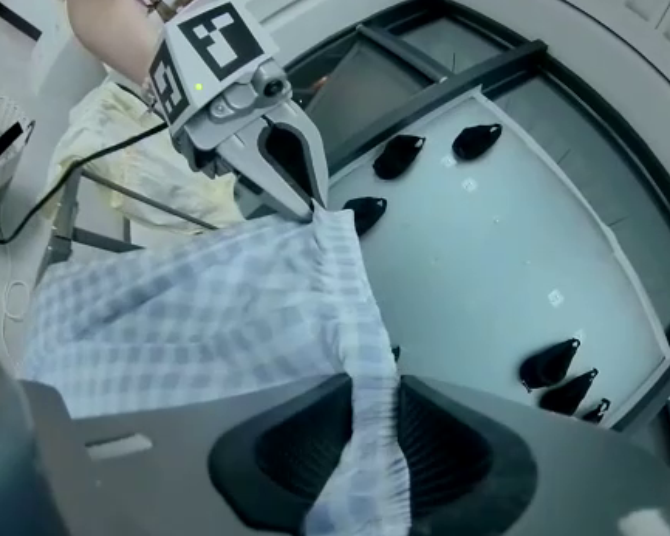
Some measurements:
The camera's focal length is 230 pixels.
### Is point x=533, y=371 or point x=434, y=67 the nearer one?
Options: point x=434, y=67 | point x=533, y=371
point x=533, y=371

### Compute the norm of the vector from point x=471, y=186 to point x=485, y=322.
Options: 564 mm | 280 mm
564 mm

### What's the distance from my viewpoint to point x=471, y=186?
Options: 843 mm | 389 mm
843 mm

### Say the depth of point x=509, y=254.
Options: 753 mm | 513 mm
753 mm

### distance from camera to point x=463, y=270?
Options: 146 mm | 818 mm | 460 mm | 259 mm
818 mm

